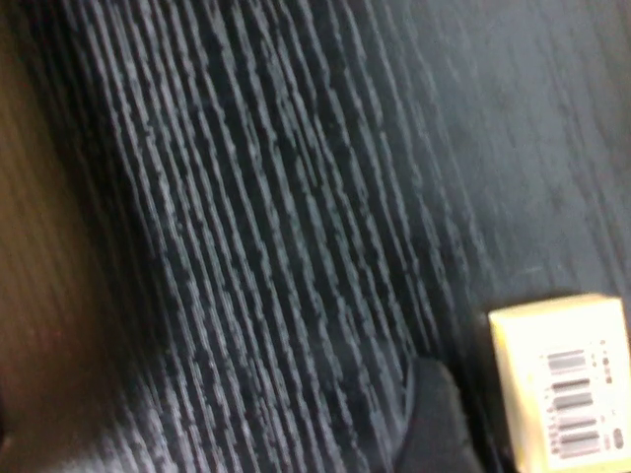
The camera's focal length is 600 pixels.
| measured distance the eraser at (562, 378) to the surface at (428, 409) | 3.0 cm |
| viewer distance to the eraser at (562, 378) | 10.9 cm |
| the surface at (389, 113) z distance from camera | 11.8 cm |
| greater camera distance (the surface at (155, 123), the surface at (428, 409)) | the surface at (155, 123) |
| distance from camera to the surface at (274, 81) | 11.8 cm |
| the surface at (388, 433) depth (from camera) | 12.0 cm |
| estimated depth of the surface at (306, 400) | 12.1 cm |
